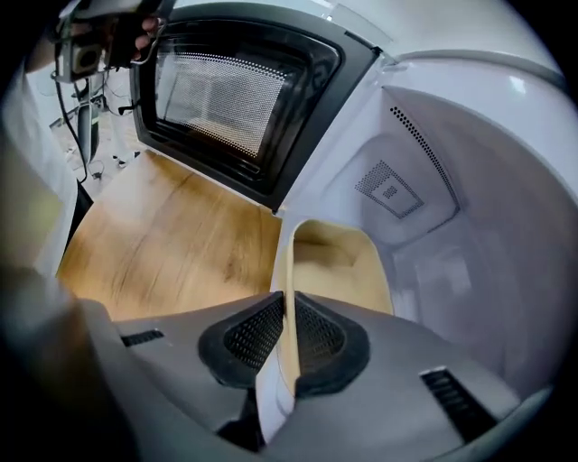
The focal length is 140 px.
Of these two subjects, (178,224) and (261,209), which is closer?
(178,224)

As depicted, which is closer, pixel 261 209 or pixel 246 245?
pixel 246 245

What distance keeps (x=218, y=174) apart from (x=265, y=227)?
0.11 metres

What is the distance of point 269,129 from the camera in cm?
13.8

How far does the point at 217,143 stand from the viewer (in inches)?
6.54

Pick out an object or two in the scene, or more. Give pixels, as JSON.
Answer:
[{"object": "perforated vent panel", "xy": [390, 189]}, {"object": "container", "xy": [340, 263]}]

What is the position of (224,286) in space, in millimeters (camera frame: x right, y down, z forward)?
(-82, 74, 155)

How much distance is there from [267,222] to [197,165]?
5.80 inches

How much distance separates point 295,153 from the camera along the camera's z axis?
0.480 feet

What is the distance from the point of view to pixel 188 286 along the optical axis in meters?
0.14

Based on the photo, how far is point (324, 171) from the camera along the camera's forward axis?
0.483ft

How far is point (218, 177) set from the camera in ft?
0.62

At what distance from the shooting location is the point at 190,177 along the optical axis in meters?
0.20

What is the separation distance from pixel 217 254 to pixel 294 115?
0.622 feet

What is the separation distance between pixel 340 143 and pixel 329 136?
1.2 centimetres

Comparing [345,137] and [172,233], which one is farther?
[172,233]

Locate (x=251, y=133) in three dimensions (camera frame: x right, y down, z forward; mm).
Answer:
(-47, -118, 147)

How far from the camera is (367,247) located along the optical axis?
15.3 cm
